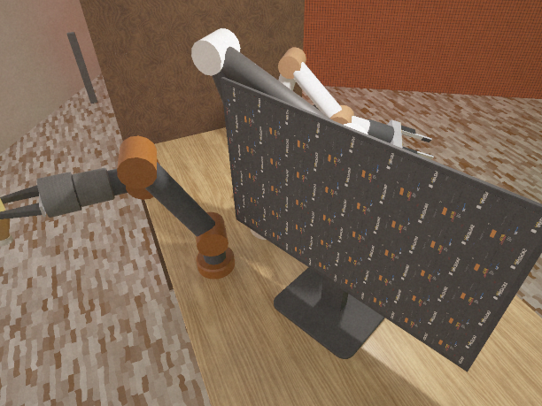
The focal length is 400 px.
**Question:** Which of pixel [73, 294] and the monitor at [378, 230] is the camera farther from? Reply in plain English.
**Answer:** Seen from the camera, of pixel [73, 294] and the monitor at [378, 230] the further one is pixel [73, 294].

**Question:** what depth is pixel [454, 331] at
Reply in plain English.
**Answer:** Pixel [454, 331] lies at roughly 0.7 m from the camera.

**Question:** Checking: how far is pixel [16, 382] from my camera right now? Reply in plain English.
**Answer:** The distance between the lens and pixel [16, 382] is 1.7 m.

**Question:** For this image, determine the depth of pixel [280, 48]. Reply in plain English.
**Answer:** The estimated depth of pixel [280, 48] from the camera is 1.6 m.

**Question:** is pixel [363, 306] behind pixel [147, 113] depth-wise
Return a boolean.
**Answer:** False

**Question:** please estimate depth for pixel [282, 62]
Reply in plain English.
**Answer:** In camera coordinates, pixel [282, 62] has a depth of 1.0 m.

